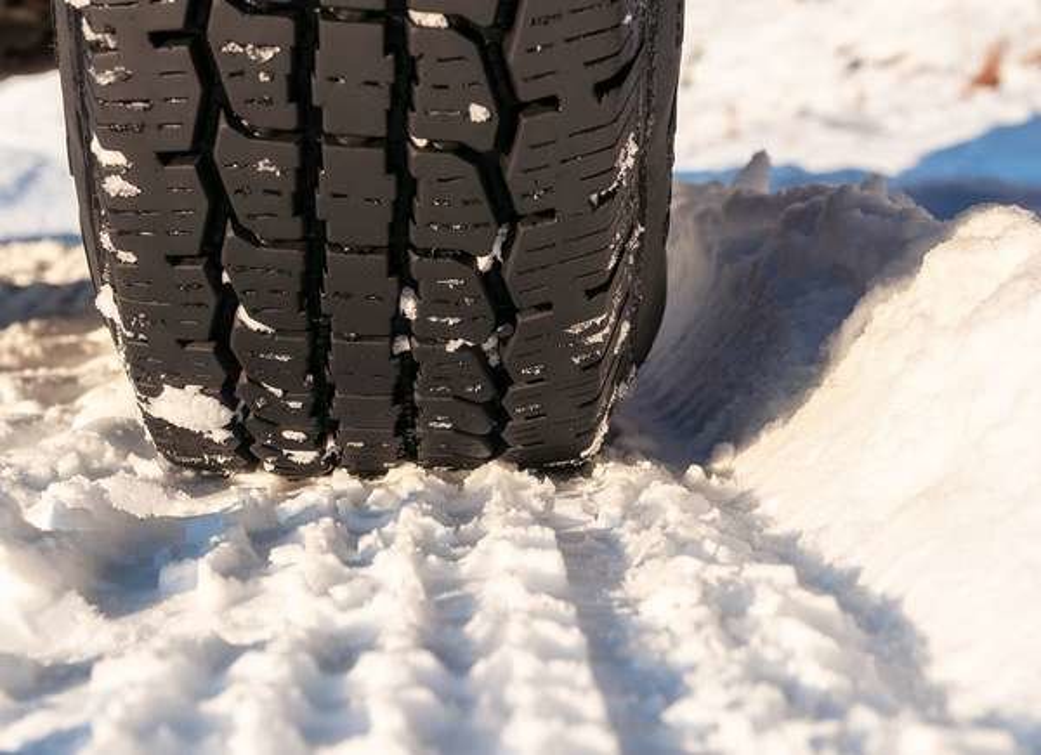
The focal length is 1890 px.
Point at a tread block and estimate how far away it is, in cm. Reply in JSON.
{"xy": [451, 91], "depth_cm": 72.2}
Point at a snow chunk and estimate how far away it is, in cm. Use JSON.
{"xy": [191, 412], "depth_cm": 82.5}
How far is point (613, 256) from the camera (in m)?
0.782
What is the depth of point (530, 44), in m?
0.716
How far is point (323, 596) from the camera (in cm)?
70.6
